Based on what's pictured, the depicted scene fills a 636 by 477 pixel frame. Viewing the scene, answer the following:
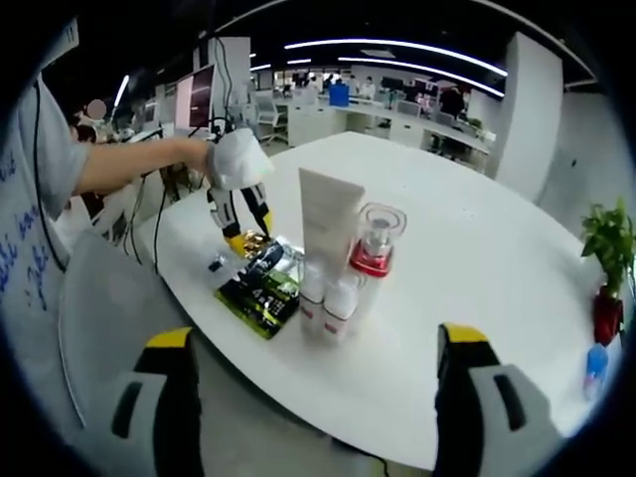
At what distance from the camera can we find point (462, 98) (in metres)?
2.42

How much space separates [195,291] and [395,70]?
208.62 inches

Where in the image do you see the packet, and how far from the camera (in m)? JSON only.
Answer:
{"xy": [260, 290], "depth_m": 0.288}

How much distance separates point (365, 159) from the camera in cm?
72.6

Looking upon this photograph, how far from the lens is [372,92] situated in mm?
3693

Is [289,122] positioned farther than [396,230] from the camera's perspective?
Yes

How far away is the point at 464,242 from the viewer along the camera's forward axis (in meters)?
0.38

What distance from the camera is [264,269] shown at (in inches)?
12.56

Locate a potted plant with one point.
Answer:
[606, 259]

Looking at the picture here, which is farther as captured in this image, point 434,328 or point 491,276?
point 491,276

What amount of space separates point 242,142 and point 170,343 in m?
0.21

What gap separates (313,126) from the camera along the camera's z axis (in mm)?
2586

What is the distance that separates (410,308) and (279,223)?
0.29 meters

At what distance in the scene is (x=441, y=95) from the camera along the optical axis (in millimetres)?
2643

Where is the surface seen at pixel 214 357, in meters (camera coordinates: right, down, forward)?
(-0.134, 0.157, 0.216)

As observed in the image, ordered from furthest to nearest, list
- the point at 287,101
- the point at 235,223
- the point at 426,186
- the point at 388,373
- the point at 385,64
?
the point at 385,64
the point at 287,101
the point at 426,186
the point at 235,223
the point at 388,373

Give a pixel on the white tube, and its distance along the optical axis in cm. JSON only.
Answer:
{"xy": [327, 219], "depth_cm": 17.5}

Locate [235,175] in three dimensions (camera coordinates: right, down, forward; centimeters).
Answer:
(-9.9, -7.5, 23.2)

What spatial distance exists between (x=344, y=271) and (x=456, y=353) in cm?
11.5

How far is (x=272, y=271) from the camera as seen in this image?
317 mm
